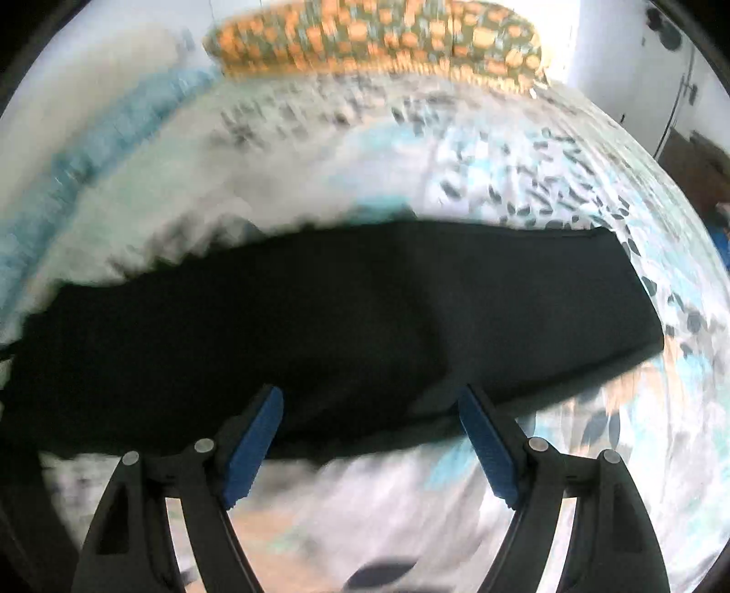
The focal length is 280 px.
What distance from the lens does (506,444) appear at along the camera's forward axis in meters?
0.072

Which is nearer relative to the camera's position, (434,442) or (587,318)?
(434,442)

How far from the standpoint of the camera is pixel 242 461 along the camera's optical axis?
7.1 centimetres

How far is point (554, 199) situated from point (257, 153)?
0.358m

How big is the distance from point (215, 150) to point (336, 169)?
0.268m

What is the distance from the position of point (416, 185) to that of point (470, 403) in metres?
0.203

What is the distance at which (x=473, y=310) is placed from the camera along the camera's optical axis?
16.6 centimetres

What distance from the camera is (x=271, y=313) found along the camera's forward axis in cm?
18.1

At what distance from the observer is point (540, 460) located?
6.1cm

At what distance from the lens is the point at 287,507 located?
120mm

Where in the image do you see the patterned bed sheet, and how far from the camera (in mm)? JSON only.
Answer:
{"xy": [524, 174], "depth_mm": 240}

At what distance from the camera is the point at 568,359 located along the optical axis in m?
0.144

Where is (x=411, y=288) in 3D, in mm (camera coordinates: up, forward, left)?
(16, 179, -28)

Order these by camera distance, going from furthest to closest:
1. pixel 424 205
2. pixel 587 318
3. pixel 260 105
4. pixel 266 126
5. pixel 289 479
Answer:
pixel 260 105 > pixel 266 126 > pixel 424 205 > pixel 587 318 > pixel 289 479

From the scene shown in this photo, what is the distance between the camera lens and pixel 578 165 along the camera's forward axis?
0.255m

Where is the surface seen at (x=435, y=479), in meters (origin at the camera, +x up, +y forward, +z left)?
(-0.085, 0.123, -0.034)

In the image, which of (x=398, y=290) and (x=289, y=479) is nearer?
(x=289, y=479)

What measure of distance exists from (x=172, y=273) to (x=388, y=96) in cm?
44.9

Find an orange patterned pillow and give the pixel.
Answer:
[379, 39]
